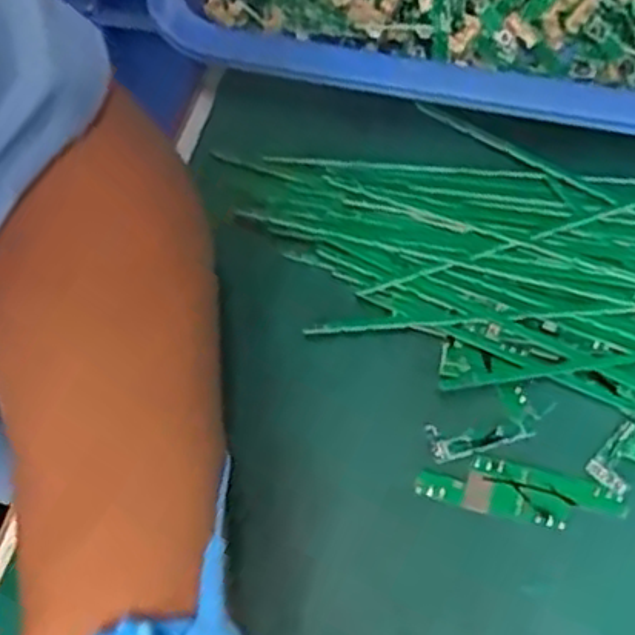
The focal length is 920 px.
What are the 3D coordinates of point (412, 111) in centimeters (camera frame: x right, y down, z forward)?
(4.8, -10.4, 46.4)

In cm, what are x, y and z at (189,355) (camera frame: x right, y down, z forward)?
(-4.3, 1.3, 31.3)

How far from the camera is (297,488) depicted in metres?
0.37

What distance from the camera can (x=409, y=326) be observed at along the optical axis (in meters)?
0.40

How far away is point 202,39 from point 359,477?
21.7cm

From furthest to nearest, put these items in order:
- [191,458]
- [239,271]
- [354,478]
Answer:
[239,271] > [354,478] > [191,458]

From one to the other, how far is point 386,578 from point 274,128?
231 millimetres

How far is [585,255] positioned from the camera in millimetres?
410

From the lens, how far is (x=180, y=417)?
0.31 meters

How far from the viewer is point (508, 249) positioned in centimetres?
41.1

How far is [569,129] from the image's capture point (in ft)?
1.39

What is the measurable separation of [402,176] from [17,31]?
0.639ft

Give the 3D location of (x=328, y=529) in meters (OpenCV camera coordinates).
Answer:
(0.004, 0.084, 0.360)

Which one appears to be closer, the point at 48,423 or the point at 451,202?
the point at 48,423

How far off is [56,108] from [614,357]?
244 millimetres

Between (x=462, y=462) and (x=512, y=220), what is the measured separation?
117mm

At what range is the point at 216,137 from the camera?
1.484ft

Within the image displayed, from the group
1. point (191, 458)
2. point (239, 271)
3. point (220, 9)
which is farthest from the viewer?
point (220, 9)

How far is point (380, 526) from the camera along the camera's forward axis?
362 millimetres

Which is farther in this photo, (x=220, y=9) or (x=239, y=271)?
(x=220, y=9)

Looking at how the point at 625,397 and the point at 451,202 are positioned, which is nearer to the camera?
the point at 625,397

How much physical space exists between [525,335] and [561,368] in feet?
0.07

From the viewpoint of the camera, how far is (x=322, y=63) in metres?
0.43
